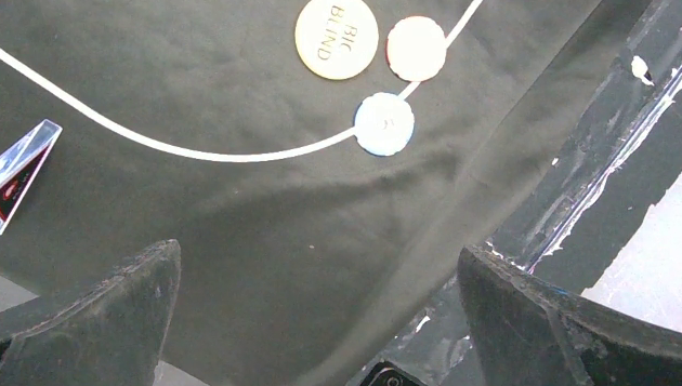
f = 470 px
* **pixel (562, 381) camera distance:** 8.6 cm
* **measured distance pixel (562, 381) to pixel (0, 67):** 29.3 cm
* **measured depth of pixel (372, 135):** 30.0 cm
